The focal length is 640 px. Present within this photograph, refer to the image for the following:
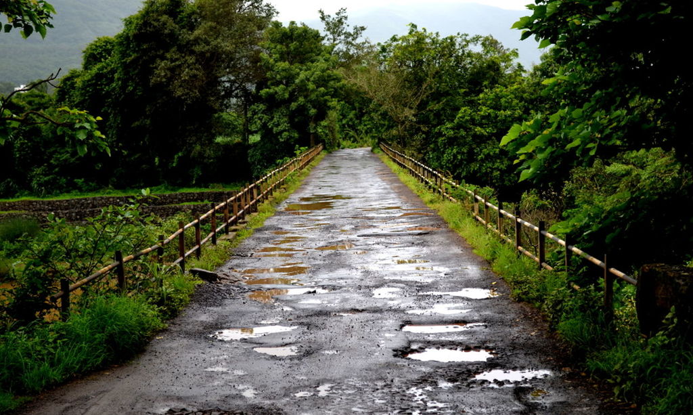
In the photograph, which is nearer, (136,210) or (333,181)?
(136,210)

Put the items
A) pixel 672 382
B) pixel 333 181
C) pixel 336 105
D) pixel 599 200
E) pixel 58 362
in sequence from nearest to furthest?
1. pixel 672 382
2. pixel 58 362
3. pixel 599 200
4. pixel 333 181
5. pixel 336 105

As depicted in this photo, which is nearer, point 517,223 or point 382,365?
point 382,365

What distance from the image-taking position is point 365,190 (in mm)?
24922

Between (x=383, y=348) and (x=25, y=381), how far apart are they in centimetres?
348

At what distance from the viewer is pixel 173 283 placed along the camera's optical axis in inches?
363

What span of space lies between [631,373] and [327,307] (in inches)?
164

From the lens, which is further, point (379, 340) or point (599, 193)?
point (599, 193)

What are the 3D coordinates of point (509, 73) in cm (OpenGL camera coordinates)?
(1011, 833, -3950)

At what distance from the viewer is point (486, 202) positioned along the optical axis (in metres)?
14.1

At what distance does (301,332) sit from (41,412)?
118 inches

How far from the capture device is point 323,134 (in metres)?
47.2

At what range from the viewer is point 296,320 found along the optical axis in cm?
802

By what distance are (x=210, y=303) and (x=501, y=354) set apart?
4.31m

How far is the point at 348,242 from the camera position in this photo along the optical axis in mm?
13789

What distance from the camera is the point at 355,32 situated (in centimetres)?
7444

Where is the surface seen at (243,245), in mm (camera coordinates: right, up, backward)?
(-2259, -835, -14008)

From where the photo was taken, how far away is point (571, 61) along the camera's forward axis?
6.22 metres

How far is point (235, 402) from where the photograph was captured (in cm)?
544

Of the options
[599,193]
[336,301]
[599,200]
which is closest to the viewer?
[599,200]

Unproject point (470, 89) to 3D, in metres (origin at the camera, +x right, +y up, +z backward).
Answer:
(7.64, 7.28, -39.09)

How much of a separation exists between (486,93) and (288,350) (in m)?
30.4

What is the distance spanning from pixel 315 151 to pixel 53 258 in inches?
1434
